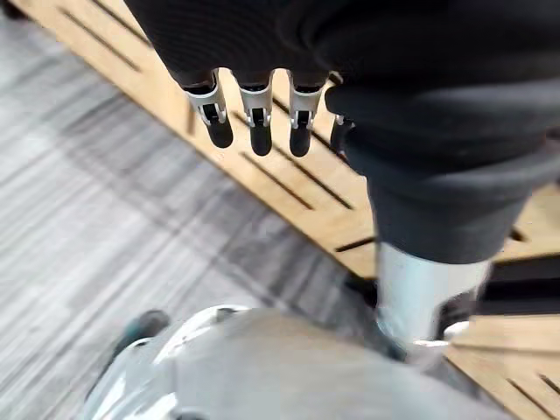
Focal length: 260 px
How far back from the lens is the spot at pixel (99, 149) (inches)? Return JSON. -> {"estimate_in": 25.2}
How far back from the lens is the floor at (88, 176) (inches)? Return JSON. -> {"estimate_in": 24.2}
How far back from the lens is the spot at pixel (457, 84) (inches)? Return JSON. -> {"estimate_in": 1.9}
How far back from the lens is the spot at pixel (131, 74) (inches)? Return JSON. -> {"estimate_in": 25.1}
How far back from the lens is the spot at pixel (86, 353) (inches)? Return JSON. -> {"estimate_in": 20.4}
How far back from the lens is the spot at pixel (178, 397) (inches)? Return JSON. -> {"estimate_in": 7.2}
